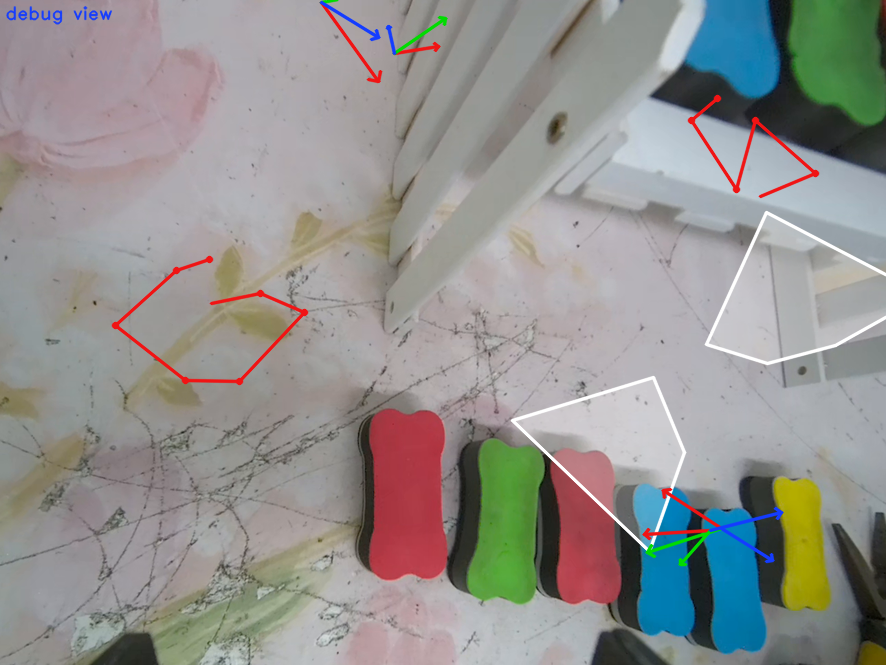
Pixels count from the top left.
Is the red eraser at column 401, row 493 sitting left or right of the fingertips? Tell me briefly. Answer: To reach the red eraser at column 401, row 493, the hand has to go right.
